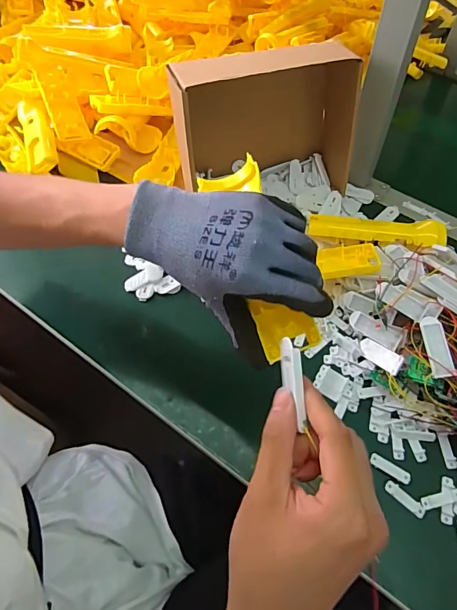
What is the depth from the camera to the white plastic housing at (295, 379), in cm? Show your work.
Opposite edges: (288, 337), (298, 430)
Actual span parallel to the image plane ≈ 6.0 cm
Span in pixels = √((298 - 288)² + (430 - 337)²) = 94 px
Focal length ≈ 410 px
Depth = focal length × actual span / span in pixels = 410 × 6.0 / 94 = 26.2 cm
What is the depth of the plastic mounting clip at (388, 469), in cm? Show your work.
Opposite edges: (370, 456), (410, 481)
Actual span parallel to the image plane ≈ 4.4 cm
Span in pixels = √((410 - 370)² + (481 - 456)²) = 47 px
Depth = focal length × actual span / span in pixels = 410 × 4.4 / 47 = 38.4 cm
